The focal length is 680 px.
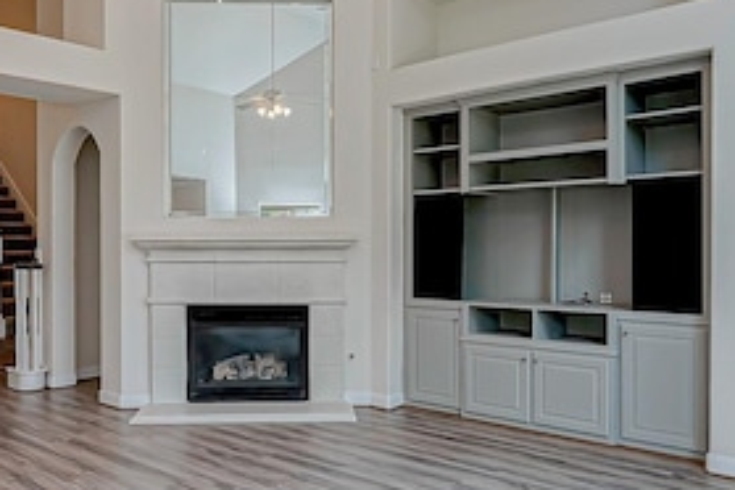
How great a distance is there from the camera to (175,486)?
3.94 meters

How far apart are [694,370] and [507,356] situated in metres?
1.31

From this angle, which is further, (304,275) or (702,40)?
(304,275)

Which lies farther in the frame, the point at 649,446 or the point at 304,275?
the point at 304,275

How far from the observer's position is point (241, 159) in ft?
19.6

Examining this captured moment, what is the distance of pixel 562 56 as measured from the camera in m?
5.18

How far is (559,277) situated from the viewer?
5.80 meters

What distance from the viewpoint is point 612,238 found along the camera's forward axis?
5595 millimetres

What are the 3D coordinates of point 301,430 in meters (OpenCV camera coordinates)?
(-0.55, 1.45, 5.25)

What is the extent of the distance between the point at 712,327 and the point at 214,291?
370 cm

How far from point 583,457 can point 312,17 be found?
4.23 metres

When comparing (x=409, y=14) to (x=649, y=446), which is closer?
(x=649, y=446)

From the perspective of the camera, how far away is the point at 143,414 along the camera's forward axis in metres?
5.38

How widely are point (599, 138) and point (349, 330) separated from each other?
2.59 m

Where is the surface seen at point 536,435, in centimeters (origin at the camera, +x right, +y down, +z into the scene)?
(123, 145, 532)

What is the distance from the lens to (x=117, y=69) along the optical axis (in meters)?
5.59

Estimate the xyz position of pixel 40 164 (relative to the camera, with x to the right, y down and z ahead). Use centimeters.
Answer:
(-330, -80, 641)

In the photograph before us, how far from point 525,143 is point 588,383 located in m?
2.09

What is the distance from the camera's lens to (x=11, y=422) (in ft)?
17.0

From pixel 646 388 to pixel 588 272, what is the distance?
3.52 ft

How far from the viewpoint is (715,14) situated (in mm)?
4592
